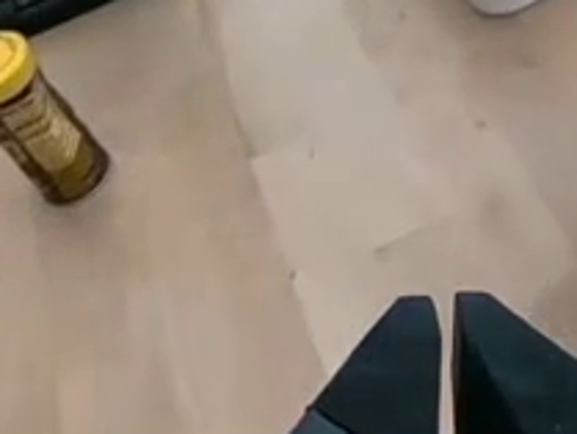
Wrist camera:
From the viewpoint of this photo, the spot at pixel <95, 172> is 569 mm away.
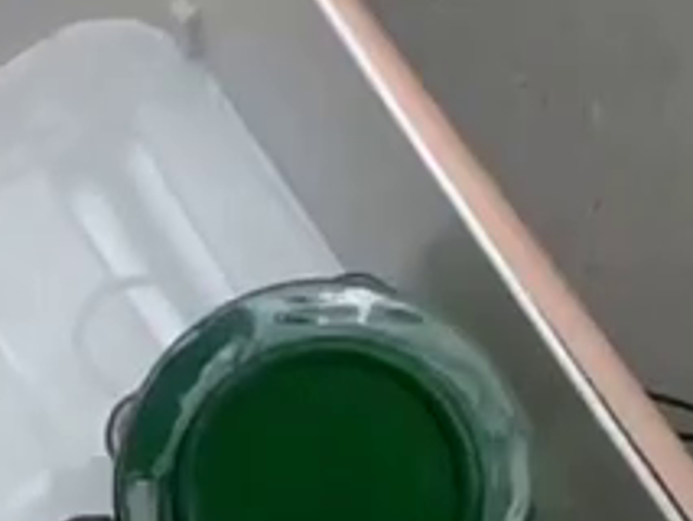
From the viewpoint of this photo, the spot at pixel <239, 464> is 106 mm away.
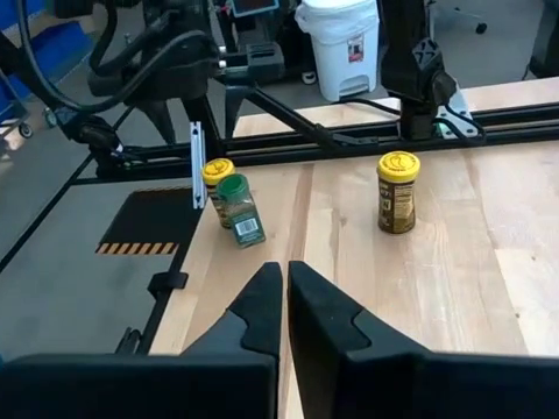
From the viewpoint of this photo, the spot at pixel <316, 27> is 2166 mm away.
